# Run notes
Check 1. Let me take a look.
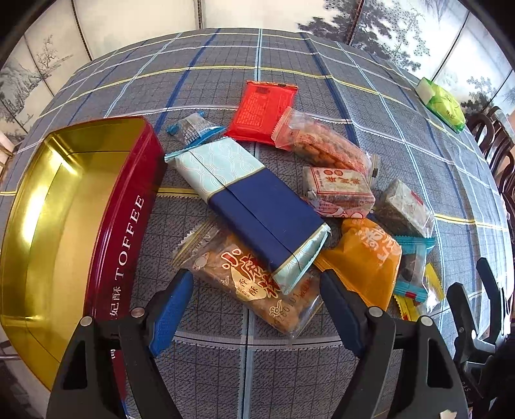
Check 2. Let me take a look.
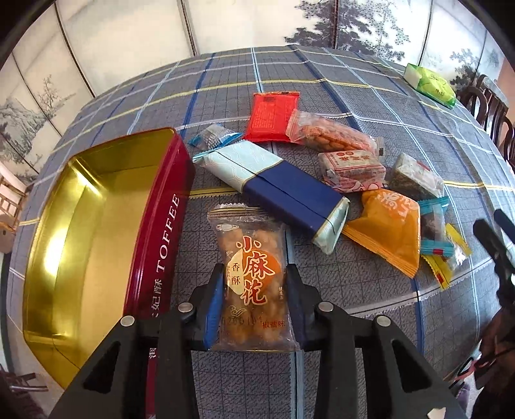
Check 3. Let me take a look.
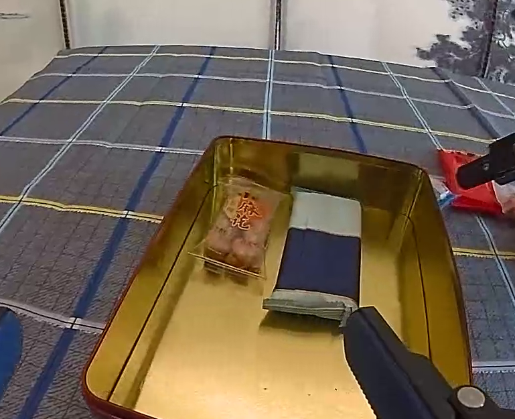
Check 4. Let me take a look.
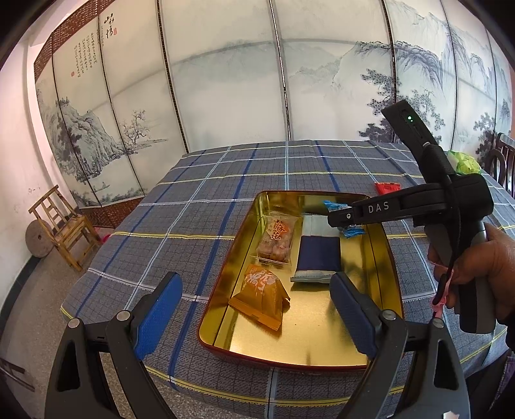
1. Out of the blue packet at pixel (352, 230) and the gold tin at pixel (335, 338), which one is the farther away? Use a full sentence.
From the camera's viewpoint, the farther of the blue packet at pixel (352, 230) and the gold tin at pixel (335, 338) is the blue packet.
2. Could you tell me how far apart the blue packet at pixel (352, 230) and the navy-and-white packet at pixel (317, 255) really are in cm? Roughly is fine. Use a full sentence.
Measured point to point, the blue packet at pixel (352, 230) and the navy-and-white packet at pixel (317, 255) are 5 centimetres apart.
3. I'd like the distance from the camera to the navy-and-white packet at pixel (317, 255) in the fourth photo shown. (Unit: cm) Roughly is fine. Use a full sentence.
Seen from the camera, the navy-and-white packet at pixel (317, 255) in the fourth photo shown lies at a depth of 23 centimetres.
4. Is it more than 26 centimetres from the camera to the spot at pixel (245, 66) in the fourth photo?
Yes.
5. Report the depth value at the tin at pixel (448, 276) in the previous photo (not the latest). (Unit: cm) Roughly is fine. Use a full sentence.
The tin at pixel (448, 276) in the previous photo (not the latest) has a depth from the camera of 23 centimetres.
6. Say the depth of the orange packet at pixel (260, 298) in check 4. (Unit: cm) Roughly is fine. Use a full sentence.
Relative to the camera, the orange packet at pixel (260, 298) in check 4 sits at a depth of 18 centimetres.
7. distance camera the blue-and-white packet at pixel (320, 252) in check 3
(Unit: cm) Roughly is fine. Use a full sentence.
Judging by eye, the blue-and-white packet at pixel (320, 252) in check 3 is 28 centimetres from the camera.
